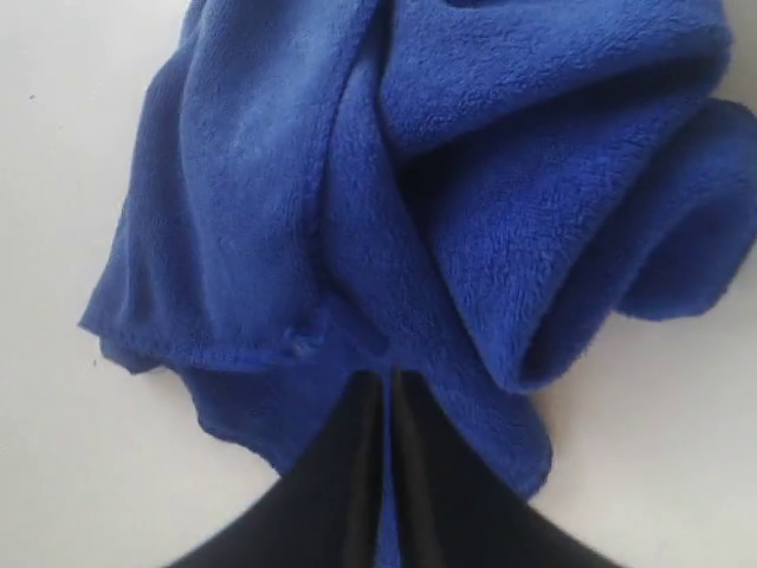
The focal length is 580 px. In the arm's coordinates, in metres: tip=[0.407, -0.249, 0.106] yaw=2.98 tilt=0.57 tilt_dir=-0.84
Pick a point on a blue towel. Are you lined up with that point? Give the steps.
Blue towel: at (429, 186)
Where the gripper would land: (458, 370)
Offset right in the image ≈ -0.007 m
Offset up in the image ≈ 0.051 m
Image right, in the arm's axes = (cos(yaw), sin(yaw)) = (cos(2.98), sin(2.98)) = (-0.987, 0.161)
Image up, in the arm's axes = (-sin(yaw), cos(yaw)) = (-0.161, -0.987)
Move = offset right · image right + offset up · image up = -0.007 · (-0.987, 0.161) + 0.051 · (-0.161, -0.987) = (-0.001, -0.051) m
New position = tip + move = (0.407, -0.249) + (-0.001, -0.051) = (0.406, -0.300) m
Distance to move = √((-0.001)² + (-0.051)²) = 0.051 m
Lined up (within 0.02 m)? 0.051 ≥ 0.02, so no
